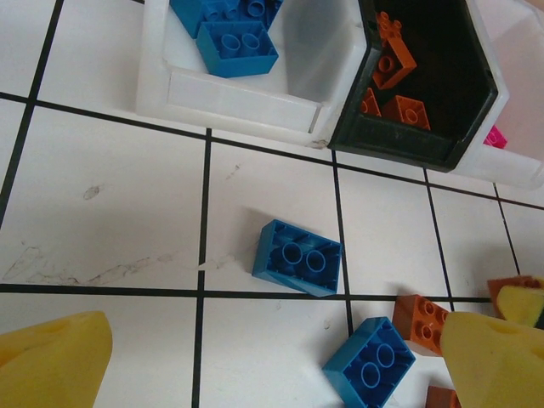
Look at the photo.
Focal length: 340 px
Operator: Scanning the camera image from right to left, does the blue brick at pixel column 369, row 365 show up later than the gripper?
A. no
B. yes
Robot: A
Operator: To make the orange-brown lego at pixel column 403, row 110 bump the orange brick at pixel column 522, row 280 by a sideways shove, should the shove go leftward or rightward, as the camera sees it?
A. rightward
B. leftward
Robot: A
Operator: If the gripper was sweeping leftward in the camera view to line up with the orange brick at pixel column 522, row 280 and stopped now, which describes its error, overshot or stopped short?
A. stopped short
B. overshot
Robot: B
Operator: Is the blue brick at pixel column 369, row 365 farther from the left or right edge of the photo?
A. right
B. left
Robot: B
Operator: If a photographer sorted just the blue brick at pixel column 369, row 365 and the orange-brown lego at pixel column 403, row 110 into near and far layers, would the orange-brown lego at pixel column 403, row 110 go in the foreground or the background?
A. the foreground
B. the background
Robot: B
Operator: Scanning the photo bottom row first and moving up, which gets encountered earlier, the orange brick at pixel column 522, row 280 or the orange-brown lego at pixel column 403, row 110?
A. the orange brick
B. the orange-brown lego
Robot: A
